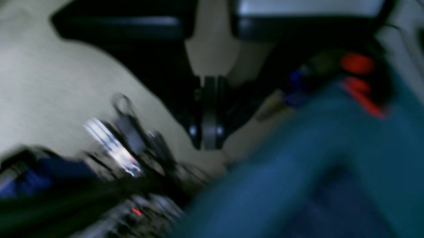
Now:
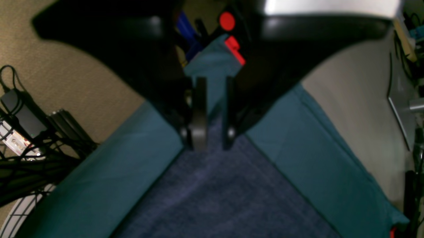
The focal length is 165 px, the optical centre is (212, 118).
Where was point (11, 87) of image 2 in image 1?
[125, 113]
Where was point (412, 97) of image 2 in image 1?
out of view
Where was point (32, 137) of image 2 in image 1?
[136, 154]
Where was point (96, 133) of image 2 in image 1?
[179, 154]
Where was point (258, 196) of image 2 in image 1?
out of view
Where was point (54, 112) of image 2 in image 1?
[152, 134]
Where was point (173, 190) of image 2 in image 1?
out of view
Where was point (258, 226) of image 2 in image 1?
out of view
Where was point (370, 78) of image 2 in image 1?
out of view
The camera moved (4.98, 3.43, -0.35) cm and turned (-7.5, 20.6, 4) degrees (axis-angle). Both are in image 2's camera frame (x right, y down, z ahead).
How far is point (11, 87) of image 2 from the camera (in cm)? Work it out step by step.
In image 1: (125, 113)
Lens distortion: too large to triangulate
Depth by eye ~ 65.6 cm
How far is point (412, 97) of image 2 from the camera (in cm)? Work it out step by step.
In image 1: out of view, so can't triangulate
Depth by eye ~ 74.5 cm
